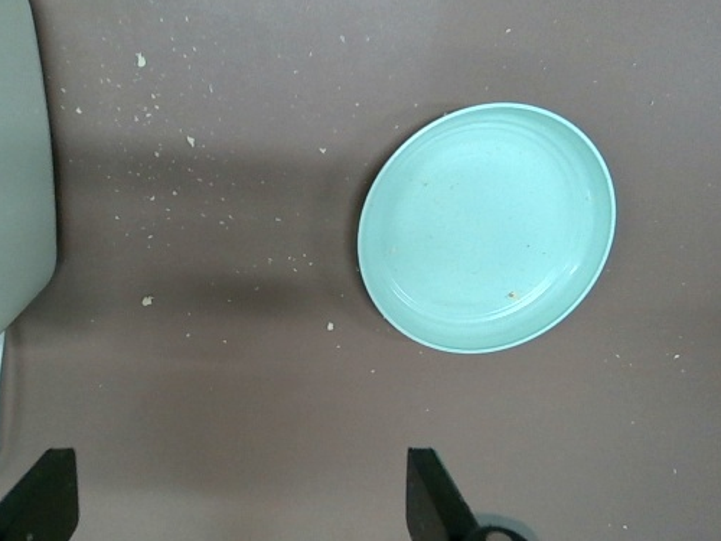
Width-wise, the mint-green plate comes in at 19.9 cm.
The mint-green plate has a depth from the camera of 43.8 cm.
